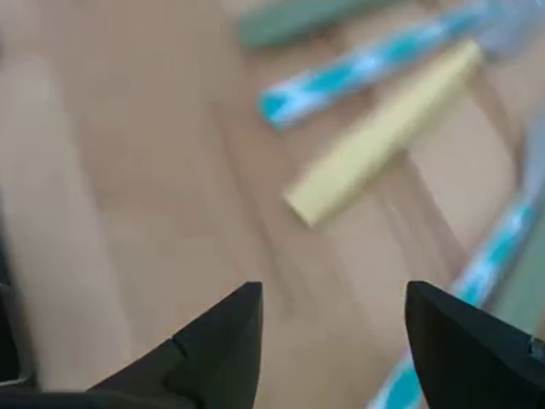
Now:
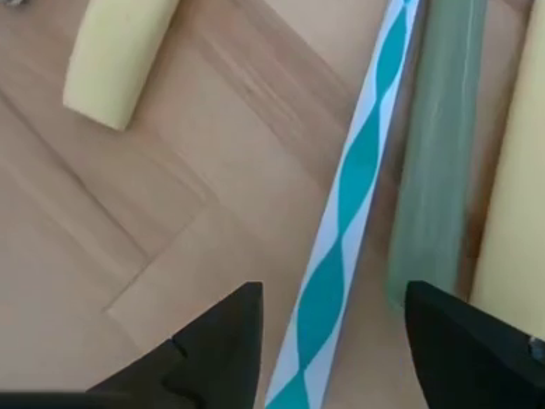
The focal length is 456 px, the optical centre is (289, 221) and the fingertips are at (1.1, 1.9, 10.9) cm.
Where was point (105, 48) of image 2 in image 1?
[327, 180]
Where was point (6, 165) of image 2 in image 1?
[227, 224]
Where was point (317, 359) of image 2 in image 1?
out of view
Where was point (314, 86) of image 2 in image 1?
[441, 247]
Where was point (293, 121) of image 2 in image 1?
[422, 263]
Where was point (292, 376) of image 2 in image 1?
out of view
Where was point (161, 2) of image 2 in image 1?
[370, 166]
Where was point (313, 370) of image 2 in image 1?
out of view
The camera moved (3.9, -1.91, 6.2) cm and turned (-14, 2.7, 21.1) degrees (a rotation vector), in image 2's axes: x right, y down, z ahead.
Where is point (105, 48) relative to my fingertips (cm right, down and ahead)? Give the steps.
Match in image 1: (327, 180)
Lens distortion: small
Corrected for the turn = (327, 180) rotated by (14, -2.7, -21.1) degrees = (268, 58)
Shift in x = 268 − 105 = 163 px
Pixels from centre = 268 − 289 = -21 px
Depth = (focal length × move right − pixels from centre × move ahead) ÷ shift = (456 × 3.9 − (-21) × 6.2) ÷ 163 = (1778.4 − (-130.2)) ÷ 163 = 1908.6 ÷ 163 = 11.7 cm
Right of the camera = (x − centre x) × depth ÷ focal length = (105 − 289) × 11.7 ÷ 456 = -4.7 cm
Down from the camera = (y − centre y) × depth ÷ focal length = (48 − 221) × 11.7 ÷ 456 = -4.4 cm
Offset = (right, down, depth) − fingertips = (-4.7, -4.4, 11.7) − (1.1, 1.9, 10.9) = (-5.8, -6.3, 0.8) cm
Would closing now pinch that exact spot? no
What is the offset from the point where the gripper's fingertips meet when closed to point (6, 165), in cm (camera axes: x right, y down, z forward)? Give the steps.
Match in image 1: (227, 224)
Lens distortion: small
Corrected for the turn = (227, 224) rotated by (14, -2.7, -21.1) degrees = (188, 140)
Shift in x = 188 − 6 = 182 px
Pixels from centre = 188 − 289 = -101 px
Depth = (focal length × move right − pixels from centre × move ahead) ÷ shift = (456 × 3.9 − (-101) × 6.2) ÷ 182 = (1778.4 − (-626.2)) ÷ 182 = 2404.6 ÷ 182 = 13.2 cm
Right of the camera = (x − centre x) × depth ÷ focal length = (6 − 289) × 13.2 ÷ 456 = -8.2 cm
Down from the camera = (y − centre y) × depth ÷ focal length = (165 − 221) × 13.2 ÷ 456 = -1.6 cm
Offset = (right, down, depth) − fingertips = (-8.2, -1.6, 13.2) − (1.1, 1.9, 10.9) = (-9.3, -3.5, 2.3) cm
Would closing now pinch that exact spot? no
